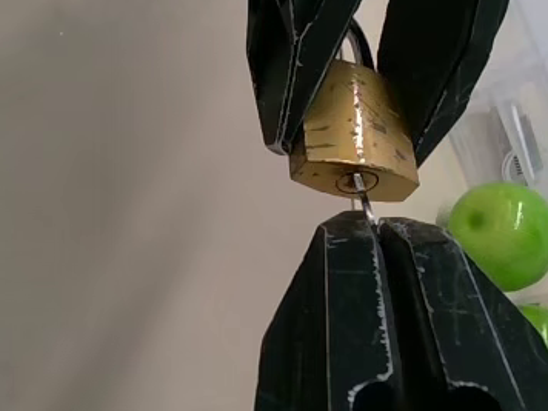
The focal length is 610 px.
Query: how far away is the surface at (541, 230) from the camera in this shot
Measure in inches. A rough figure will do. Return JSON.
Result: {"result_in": 14}
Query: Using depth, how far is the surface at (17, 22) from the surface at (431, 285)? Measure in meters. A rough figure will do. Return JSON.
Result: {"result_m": 0.18}
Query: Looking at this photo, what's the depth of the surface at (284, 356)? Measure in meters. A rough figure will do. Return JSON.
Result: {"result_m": 0.07}
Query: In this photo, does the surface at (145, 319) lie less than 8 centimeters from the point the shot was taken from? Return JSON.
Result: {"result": false}
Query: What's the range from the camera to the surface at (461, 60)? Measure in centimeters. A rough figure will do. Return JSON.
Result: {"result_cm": 12}
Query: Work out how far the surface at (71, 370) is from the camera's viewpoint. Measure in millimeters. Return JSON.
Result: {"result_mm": 181}
